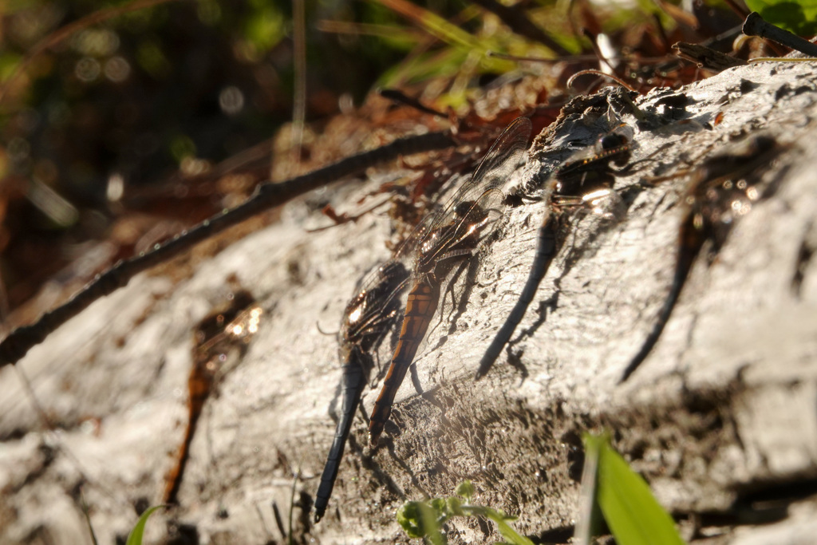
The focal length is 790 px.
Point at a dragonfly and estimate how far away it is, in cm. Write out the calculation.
Location: (449, 252)
Endpoints: (371, 444), (520, 117)
Span in pixels = sqrt((520 - 371)**2 + (444 - 117)**2) = 359 px
Actual span ~ 4.5 cm
Depth = focal length * actual span / span in pixels = 790 * 4.5 / 359 = 9.9 cm
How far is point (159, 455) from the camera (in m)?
0.123
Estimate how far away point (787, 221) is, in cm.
6.9
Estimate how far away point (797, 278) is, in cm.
6.7
